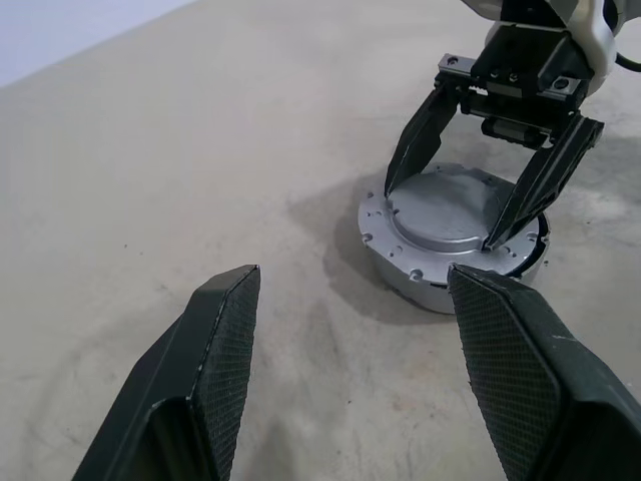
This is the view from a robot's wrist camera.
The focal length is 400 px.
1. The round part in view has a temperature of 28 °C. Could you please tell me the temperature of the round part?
The round part's temperature is 28 °C.
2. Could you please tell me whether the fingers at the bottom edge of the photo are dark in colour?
Yes, they are.
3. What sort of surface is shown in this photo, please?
A pale, smudged, flat surface
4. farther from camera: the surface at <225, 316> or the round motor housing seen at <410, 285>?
the round motor housing seen at <410, 285>
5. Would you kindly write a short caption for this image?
A black two-fingered gripper reaches down onto a round grey metal part.
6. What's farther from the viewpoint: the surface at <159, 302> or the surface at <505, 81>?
the surface at <159, 302>
